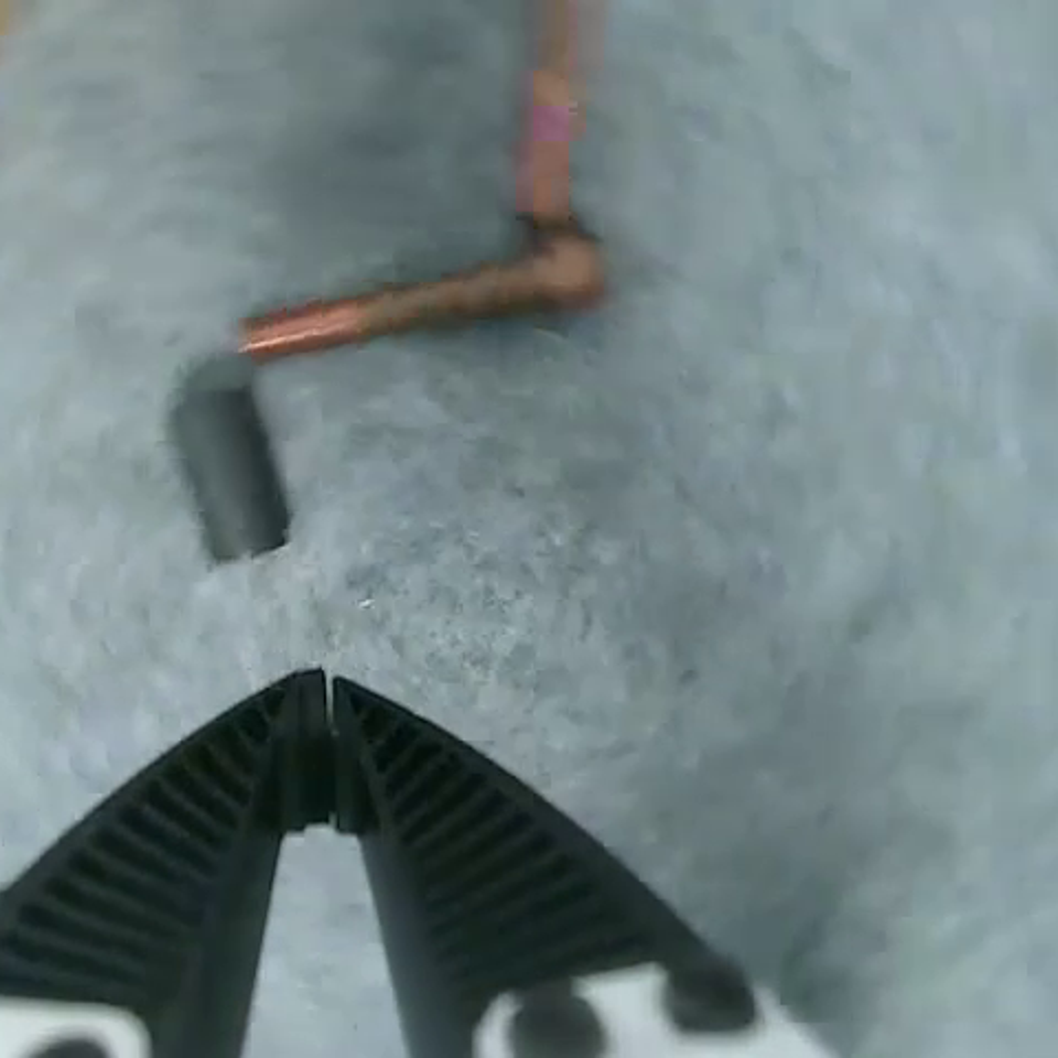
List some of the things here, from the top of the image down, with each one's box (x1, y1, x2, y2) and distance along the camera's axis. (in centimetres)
- copper pipe: [516, 0, 584, 223]; 19.2 cm
- copper pipe: [240, 227, 604, 361]; 19.0 cm
- black rubber cylinder: [170, 355, 291, 562]; 20.1 cm

